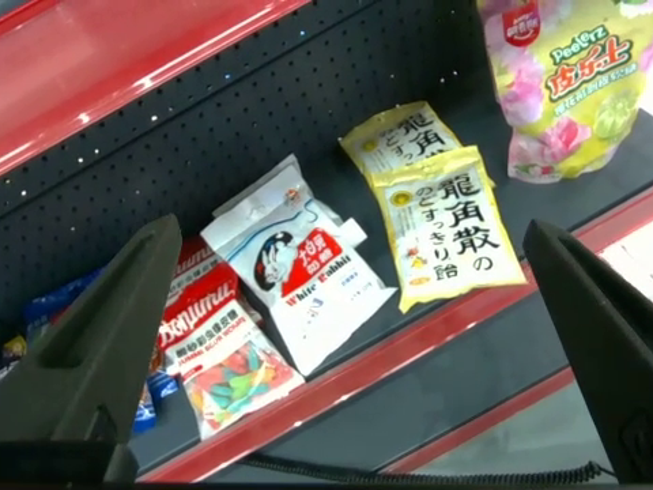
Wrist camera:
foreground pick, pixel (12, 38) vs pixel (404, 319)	Pixel (12, 38)
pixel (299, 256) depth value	20.5in
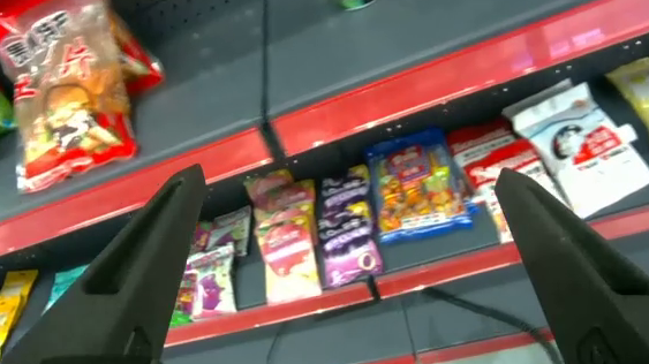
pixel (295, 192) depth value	33.5in
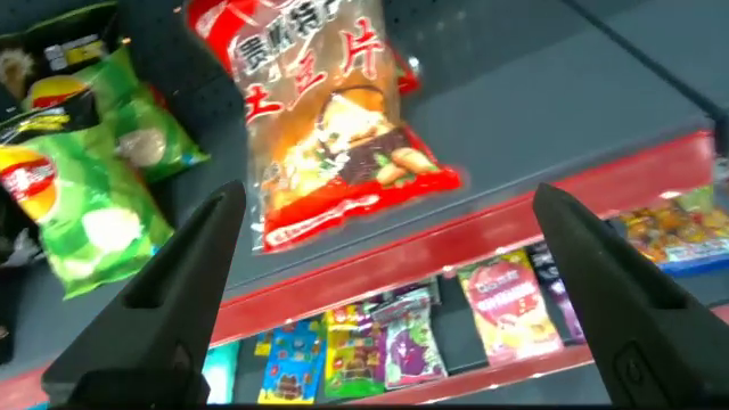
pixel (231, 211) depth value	4.5in
